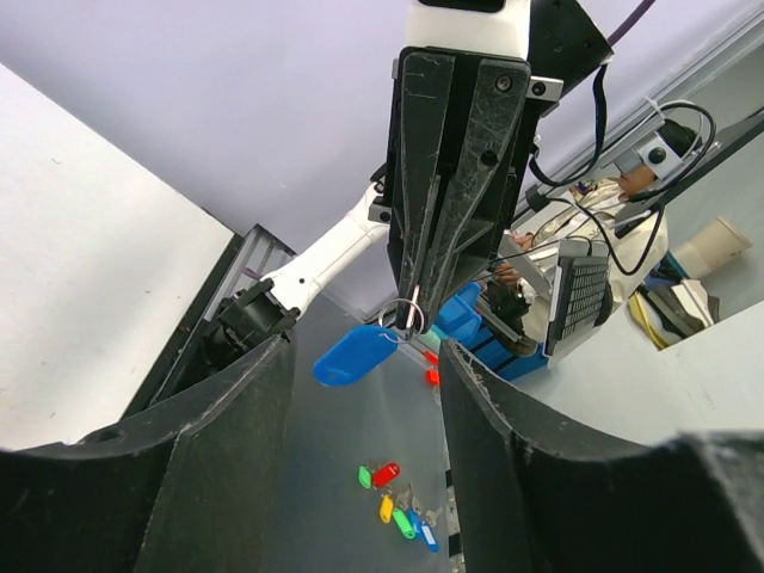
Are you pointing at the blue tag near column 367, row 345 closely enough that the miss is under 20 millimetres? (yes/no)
no
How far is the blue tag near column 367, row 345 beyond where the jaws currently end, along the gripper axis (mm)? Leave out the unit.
24
